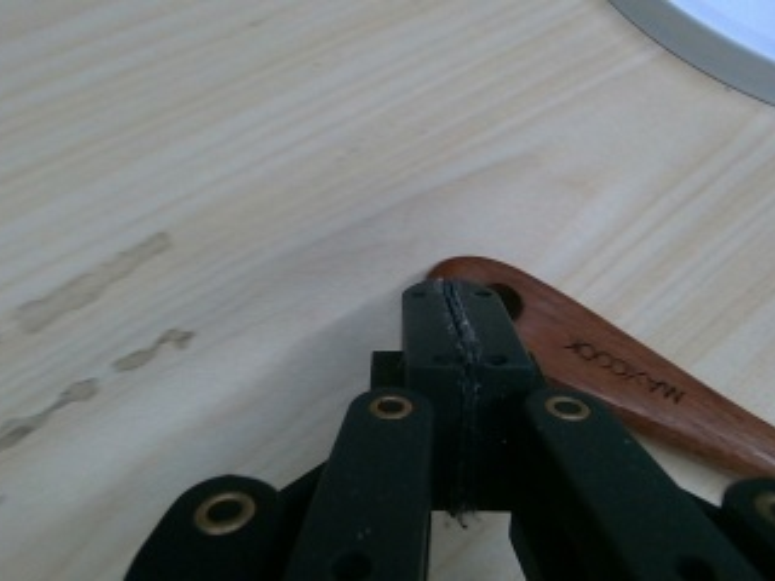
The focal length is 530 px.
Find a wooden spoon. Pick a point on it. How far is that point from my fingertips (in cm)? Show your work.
Where the fingertips would meet: pixel (444, 325), depth ≈ 11.4 cm
Wooden spoon: pixel (594, 359), depth ≈ 11.0 cm
Forward = object depth - fingertip depth = 11.0 - 11.4 = -0.4 cm
Right of the fingertips ≈ 3.1 cm
Down from the fingertips ≈ 0.7 cm
Distance = sqrt(forward^2 + right^2 + down^2) = sqrt((-0.4)^2 + 3.1^2 + 0.7^2) = 3.2 cm
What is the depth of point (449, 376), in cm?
7.8
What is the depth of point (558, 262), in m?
0.133
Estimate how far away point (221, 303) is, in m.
0.126
